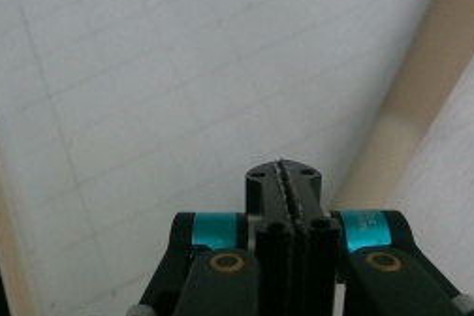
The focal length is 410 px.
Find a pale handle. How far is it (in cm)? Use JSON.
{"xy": [420, 98], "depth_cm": 14.1}
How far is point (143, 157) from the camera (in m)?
0.14
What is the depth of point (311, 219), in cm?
7.7
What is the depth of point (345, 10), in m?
0.15
